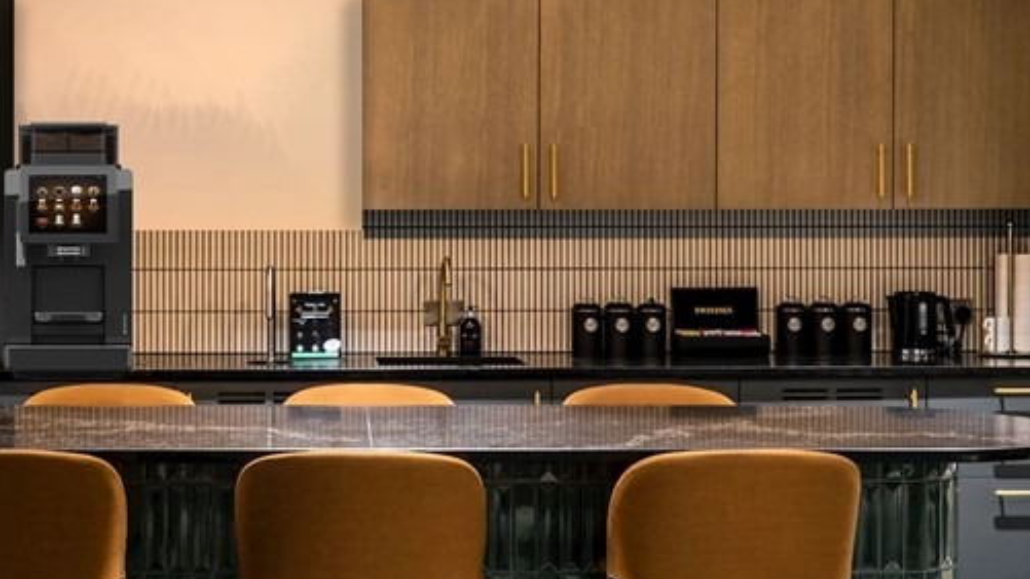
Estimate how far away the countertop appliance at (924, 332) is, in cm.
648.0
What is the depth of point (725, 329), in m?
6.45
